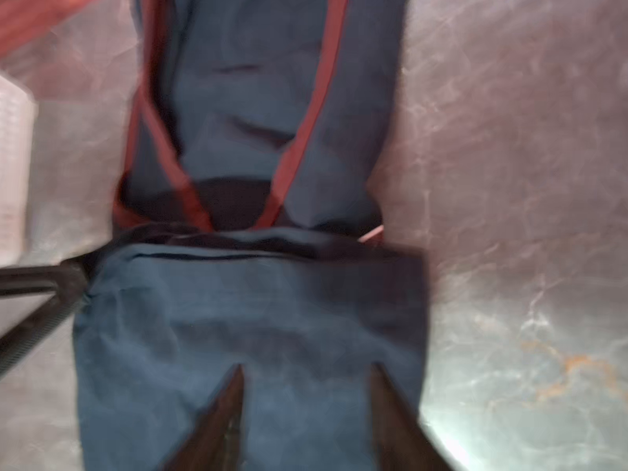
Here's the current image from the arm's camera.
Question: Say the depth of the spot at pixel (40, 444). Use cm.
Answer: 27.8

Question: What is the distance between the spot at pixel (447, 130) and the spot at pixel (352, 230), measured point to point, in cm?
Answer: 7.2

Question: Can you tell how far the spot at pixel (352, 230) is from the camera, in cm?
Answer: 15.3

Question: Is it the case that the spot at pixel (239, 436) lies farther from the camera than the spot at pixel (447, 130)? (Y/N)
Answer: N.

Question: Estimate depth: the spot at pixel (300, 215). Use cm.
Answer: 15.6

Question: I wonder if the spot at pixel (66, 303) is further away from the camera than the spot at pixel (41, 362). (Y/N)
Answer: N.

